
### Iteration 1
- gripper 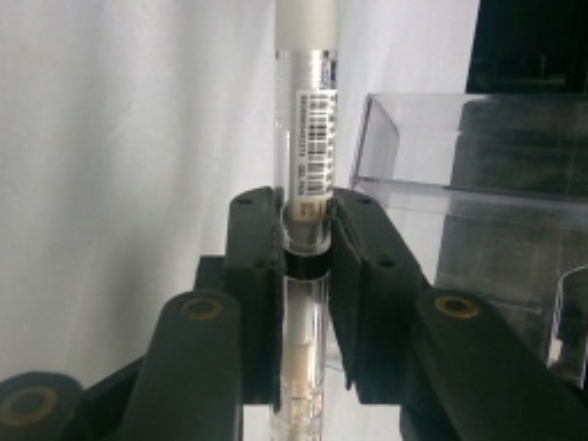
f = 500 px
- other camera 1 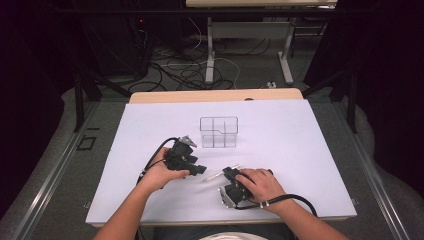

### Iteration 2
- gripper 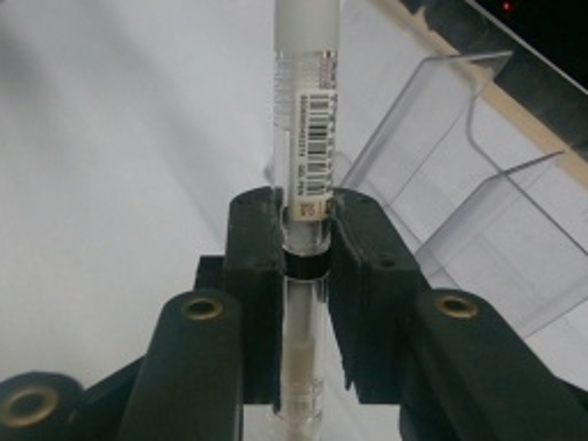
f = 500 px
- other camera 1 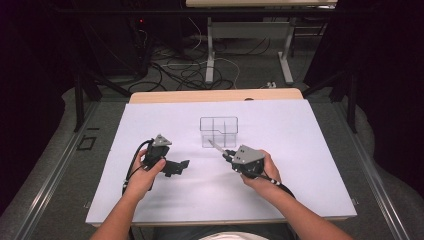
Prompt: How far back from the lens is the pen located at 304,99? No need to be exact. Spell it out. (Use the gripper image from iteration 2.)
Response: Three inches

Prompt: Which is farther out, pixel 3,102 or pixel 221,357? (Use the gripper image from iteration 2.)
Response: Pixel 3,102

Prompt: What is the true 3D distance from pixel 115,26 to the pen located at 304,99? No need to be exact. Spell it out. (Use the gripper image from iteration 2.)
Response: Nine inches

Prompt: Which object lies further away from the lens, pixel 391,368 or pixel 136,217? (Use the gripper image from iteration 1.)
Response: Pixel 136,217

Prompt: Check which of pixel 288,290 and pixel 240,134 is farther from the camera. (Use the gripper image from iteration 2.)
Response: Pixel 240,134

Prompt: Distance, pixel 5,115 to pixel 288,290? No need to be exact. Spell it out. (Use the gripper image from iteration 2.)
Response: Seven inches

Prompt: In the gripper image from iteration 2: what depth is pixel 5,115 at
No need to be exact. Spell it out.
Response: Eight inches

